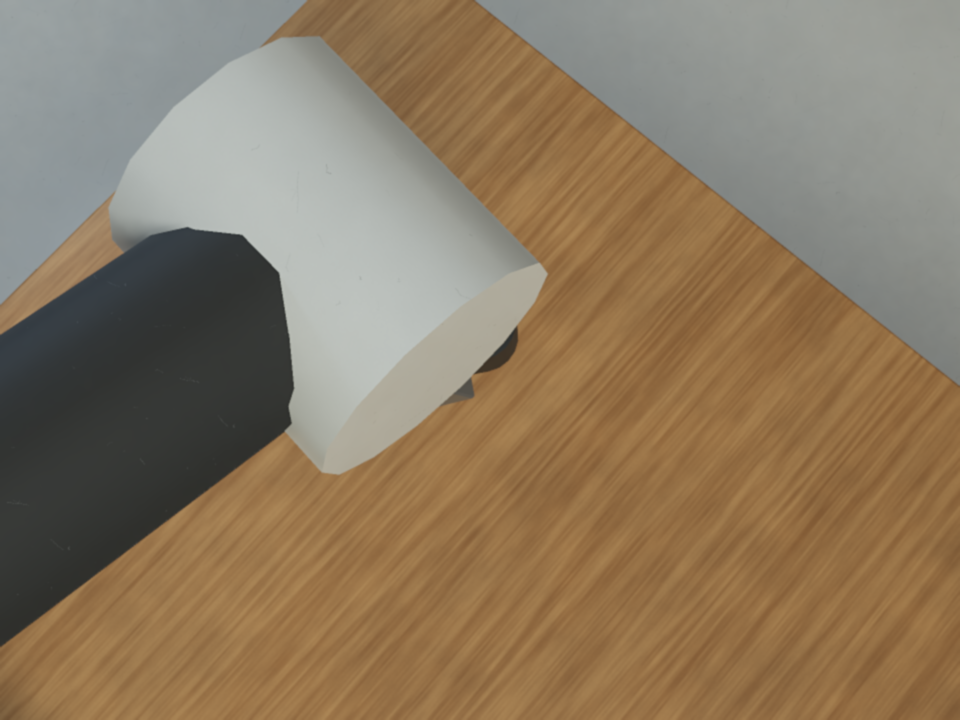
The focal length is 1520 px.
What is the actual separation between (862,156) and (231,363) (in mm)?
1380

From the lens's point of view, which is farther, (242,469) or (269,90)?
(242,469)

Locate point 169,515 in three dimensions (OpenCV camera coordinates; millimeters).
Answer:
(-99, 50, 485)

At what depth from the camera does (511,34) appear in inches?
43.25

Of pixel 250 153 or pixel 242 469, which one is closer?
pixel 250 153

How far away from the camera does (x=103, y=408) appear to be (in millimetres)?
457

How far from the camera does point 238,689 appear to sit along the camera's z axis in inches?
38.38

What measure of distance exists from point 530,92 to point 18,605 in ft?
2.321

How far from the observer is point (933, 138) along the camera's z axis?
68.57 inches

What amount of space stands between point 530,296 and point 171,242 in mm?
129

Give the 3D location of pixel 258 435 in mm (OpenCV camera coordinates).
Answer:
(-72, 25, 494)

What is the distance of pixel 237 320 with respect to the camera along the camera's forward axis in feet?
1.565

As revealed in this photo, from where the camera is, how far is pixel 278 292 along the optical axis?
483mm

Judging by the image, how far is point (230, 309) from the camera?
0.476 m

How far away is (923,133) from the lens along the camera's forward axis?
174.3cm

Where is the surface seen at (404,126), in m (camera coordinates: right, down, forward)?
(-0.026, -0.080, 0.521)

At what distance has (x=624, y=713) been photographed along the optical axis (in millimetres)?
973

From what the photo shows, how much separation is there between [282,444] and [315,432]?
531 millimetres

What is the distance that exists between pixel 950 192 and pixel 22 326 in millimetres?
1429

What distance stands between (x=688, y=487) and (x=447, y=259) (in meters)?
0.561
